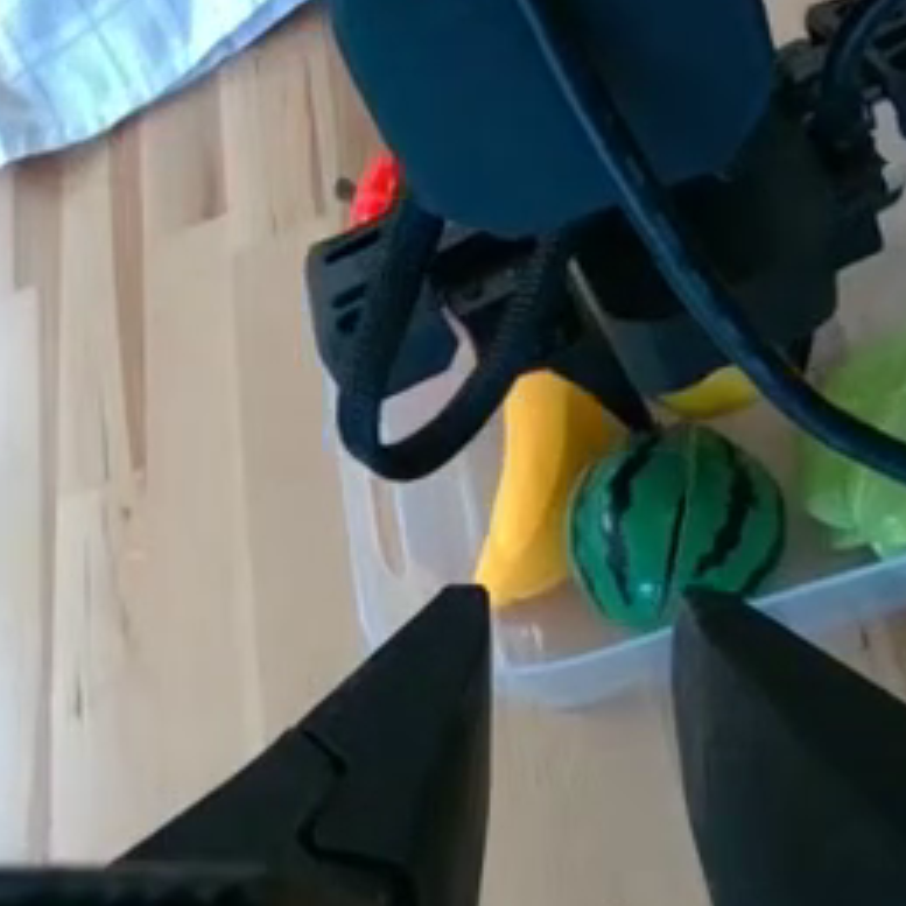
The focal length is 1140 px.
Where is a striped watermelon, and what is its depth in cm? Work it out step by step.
Location: (680, 505)
Endpoints: (571, 555), (773, 488)
Span in pixels = √((773 − 571)² + (555 − 488)²) = 213 px
True span ≈ 6.0 cm
Depth = focal length × true span / span in pixels = 1140 × 6.0 / 213 = 32.1 cm
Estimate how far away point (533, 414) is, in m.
0.330
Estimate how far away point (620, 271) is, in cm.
22.5
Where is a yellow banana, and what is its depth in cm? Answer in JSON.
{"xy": [564, 432], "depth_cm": 32.9}
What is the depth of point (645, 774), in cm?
33.2
